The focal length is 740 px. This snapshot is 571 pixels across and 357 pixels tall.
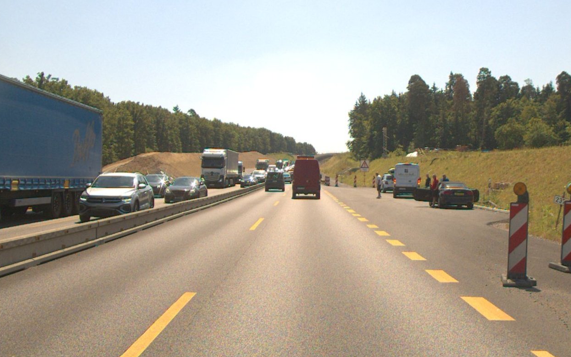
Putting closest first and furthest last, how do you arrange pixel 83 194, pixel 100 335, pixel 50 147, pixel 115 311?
pixel 100 335, pixel 115 311, pixel 50 147, pixel 83 194

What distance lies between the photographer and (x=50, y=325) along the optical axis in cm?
773

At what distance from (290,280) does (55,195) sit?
16.7 metres

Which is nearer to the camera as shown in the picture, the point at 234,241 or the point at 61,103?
the point at 234,241

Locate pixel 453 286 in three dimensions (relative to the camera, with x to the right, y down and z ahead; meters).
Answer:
(2.47, 1.52, 10.77)

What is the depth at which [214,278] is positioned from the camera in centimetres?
1123

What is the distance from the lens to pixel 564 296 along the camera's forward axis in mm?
9785

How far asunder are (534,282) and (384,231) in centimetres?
1062

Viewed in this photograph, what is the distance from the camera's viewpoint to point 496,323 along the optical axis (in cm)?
797

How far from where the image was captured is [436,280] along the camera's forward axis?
11.2 metres

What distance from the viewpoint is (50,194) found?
25749mm

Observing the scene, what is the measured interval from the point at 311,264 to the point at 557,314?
5.40 metres

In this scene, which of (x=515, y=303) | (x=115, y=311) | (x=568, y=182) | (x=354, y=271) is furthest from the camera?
(x=568, y=182)

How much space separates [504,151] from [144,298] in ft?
176

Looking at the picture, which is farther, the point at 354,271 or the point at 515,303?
the point at 354,271

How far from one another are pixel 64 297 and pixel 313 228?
42.4ft

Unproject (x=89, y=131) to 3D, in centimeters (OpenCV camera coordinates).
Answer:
(-772, -177, 2961)

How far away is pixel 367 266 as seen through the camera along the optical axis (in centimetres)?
1283

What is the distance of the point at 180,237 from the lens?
1869 centimetres

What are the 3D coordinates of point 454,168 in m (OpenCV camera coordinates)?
(15.57, -0.86, 67.37)

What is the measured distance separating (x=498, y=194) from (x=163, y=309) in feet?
122

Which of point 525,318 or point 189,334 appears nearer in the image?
point 189,334

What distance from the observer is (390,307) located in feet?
28.7
